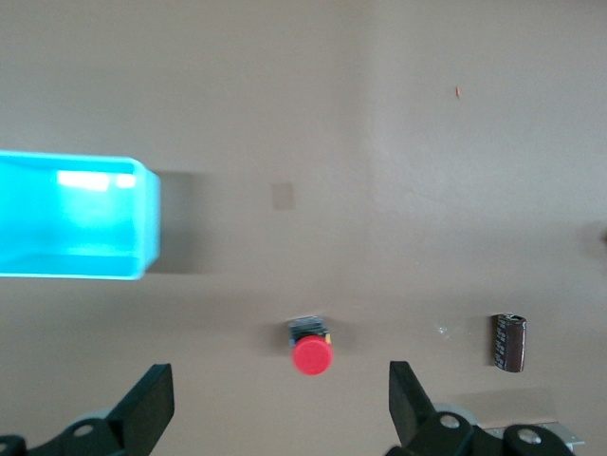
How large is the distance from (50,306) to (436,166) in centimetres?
45.4

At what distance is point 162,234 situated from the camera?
1.309ft

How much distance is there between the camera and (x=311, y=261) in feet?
1.365

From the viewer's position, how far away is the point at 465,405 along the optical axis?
17.66 inches

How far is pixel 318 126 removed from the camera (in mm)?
404

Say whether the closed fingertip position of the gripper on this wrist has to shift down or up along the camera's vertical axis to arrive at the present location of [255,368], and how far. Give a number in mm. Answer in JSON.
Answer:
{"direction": "down", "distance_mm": 93}

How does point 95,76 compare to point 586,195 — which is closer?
point 95,76

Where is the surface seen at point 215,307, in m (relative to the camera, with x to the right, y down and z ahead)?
(-0.101, 0.084, 0.411)

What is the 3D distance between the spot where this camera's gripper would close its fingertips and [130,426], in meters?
0.067

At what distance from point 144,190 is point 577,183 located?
1.591ft

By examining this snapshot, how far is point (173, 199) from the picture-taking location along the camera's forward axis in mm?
397

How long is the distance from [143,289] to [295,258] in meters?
0.170

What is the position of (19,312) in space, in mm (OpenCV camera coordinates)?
(-309, 86, 392)

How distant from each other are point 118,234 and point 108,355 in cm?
13.6

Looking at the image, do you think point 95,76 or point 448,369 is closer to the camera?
point 95,76

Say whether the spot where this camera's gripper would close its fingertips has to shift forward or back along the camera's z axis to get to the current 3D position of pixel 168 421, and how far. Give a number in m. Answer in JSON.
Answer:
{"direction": "back", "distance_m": 0.019}

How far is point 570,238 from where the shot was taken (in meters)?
0.443

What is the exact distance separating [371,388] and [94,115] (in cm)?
43.3

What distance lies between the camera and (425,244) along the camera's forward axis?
0.427 m

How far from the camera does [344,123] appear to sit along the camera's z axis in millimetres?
406

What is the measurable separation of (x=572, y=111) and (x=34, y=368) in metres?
0.676

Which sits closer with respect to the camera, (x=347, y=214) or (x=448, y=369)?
(x=347, y=214)

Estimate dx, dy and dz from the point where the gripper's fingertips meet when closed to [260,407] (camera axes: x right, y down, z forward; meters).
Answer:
(-0.043, 0.141, 0.261)

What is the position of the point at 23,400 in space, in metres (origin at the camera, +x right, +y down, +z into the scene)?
(-0.310, 0.184, 0.400)

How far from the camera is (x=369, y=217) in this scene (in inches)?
16.45
